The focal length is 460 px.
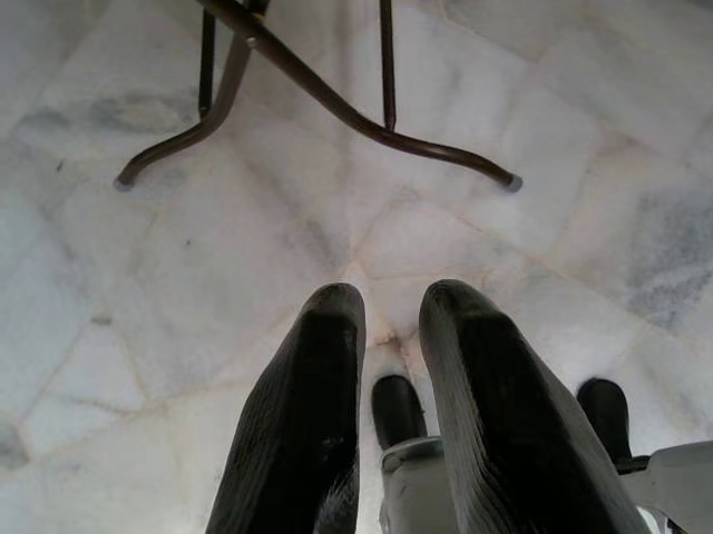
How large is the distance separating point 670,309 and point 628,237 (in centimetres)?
11.5

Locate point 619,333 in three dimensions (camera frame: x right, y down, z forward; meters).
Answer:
(0.362, 0.090, 0.639)

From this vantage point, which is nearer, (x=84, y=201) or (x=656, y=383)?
(x=656, y=383)

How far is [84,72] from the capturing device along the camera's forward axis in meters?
0.81

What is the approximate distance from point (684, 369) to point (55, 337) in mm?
904

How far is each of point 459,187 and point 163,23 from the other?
2.007 feet

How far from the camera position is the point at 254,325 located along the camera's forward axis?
0.67 meters

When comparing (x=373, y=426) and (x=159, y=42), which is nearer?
(x=373, y=426)

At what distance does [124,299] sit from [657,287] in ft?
2.56

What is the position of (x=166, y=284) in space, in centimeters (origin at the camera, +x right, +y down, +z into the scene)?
(-29.4, 2.3, 68.5)

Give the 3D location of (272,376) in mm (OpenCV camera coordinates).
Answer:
(-14, 17, 73)

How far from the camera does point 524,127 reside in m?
0.71

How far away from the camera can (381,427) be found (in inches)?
24.17

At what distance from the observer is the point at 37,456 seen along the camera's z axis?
2.110 feet

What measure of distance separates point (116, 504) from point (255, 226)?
0.43m

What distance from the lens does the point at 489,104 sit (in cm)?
71.6

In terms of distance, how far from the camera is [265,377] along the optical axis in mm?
76

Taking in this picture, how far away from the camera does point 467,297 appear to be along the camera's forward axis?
8.6 cm

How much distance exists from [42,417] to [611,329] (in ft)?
2.69

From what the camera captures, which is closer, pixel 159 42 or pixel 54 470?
pixel 54 470

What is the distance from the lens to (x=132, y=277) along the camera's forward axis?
689 millimetres
